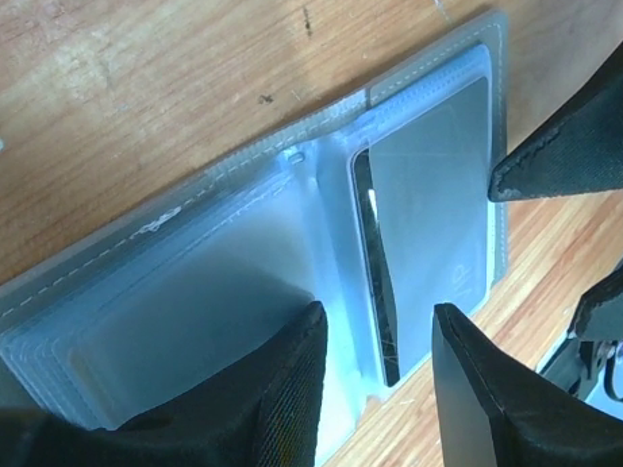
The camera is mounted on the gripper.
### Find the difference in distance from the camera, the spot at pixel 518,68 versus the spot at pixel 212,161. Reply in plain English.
The range offset of the spot at pixel 518,68 beyond the spot at pixel 212,161 is 63mm.

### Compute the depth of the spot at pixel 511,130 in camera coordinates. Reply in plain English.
Along the camera's viewing axis, the spot at pixel 511,130 is 198mm out.

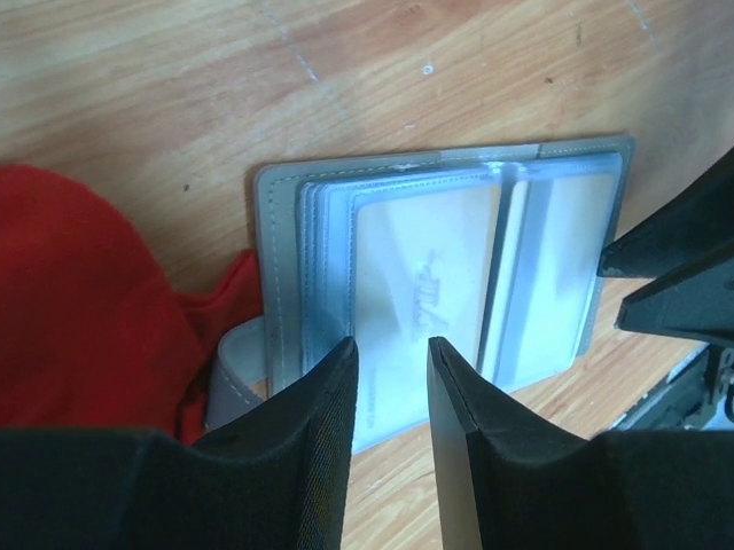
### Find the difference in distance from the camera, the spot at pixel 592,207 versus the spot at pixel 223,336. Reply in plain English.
The range offset of the spot at pixel 592,207 beyond the spot at pixel 223,336 is 63mm.

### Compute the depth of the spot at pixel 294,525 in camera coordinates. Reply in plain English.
Along the camera's viewing axis, the spot at pixel 294,525 is 61mm out.

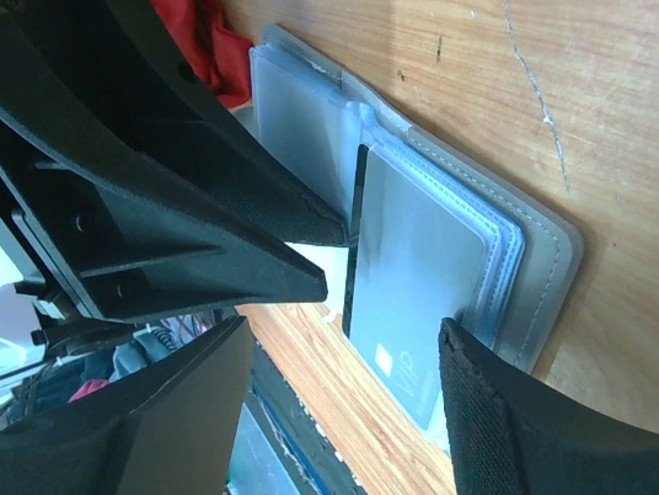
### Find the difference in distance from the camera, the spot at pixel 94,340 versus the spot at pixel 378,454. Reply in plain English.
The range offset of the spot at pixel 94,340 beyond the spot at pixel 378,454 is 236mm.

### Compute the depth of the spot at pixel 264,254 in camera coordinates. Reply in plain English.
Along the camera's viewing axis, the spot at pixel 264,254 is 169mm out.

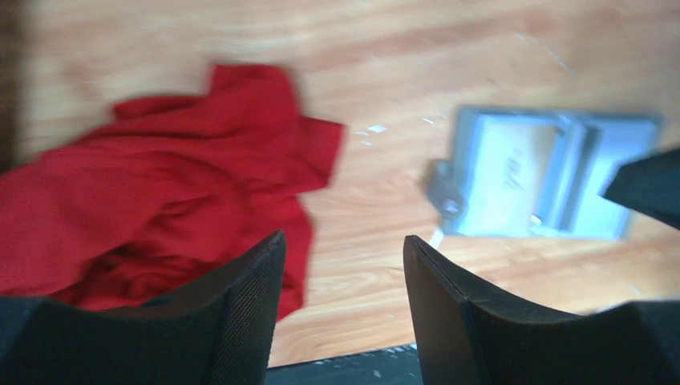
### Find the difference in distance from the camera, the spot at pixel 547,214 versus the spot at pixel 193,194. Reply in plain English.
The range offset of the spot at pixel 547,214 beyond the spot at pixel 193,194 is 48mm.

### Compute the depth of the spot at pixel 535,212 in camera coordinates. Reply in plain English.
Along the camera's viewing axis, the spot at pixel 535,212 is 275mm out.

